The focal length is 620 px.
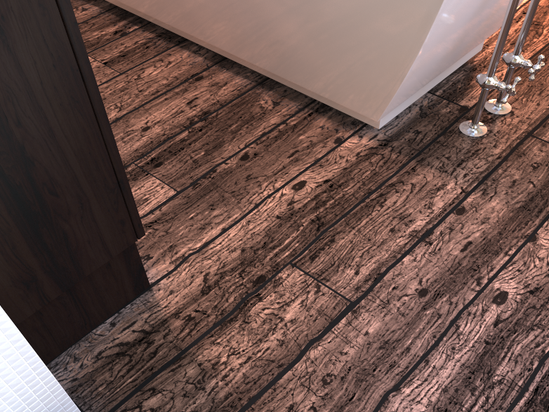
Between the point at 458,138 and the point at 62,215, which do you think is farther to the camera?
the point at 458,138

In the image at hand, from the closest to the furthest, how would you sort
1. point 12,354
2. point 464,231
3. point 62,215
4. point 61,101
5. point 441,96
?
point 12,354 → point 61,101 → point 62,215 → point 464,231 → point 441,96

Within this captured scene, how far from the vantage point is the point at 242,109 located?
210 centimetres

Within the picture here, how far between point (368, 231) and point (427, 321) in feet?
1.02

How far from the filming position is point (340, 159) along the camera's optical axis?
1906 millimetres

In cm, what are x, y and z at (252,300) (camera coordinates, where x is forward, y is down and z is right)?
(155, 24, -6)

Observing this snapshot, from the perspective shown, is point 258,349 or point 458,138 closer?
point 258,349

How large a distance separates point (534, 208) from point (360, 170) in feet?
1.64

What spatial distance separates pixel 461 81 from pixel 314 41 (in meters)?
0.65

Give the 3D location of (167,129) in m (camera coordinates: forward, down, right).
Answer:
(2.03, -0.25, -0.35)

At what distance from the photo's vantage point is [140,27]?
2.50 m

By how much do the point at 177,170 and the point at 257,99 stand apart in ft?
1.41

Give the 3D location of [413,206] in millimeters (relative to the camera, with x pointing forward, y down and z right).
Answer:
(1759, 2, 391)

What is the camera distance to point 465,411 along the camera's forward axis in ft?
4.41

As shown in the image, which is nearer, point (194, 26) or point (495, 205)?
point (495, 205)

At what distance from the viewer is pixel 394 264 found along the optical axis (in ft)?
5.30

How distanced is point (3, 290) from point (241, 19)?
1179mm

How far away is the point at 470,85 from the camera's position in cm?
217

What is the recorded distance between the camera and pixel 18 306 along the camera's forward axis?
1.23m

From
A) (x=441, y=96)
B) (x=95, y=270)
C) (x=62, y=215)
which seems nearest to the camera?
(x=62, y=215)

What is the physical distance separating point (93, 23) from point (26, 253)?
162 centimetres

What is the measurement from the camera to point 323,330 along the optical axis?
149 cm

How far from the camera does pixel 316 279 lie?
1588 millimetres
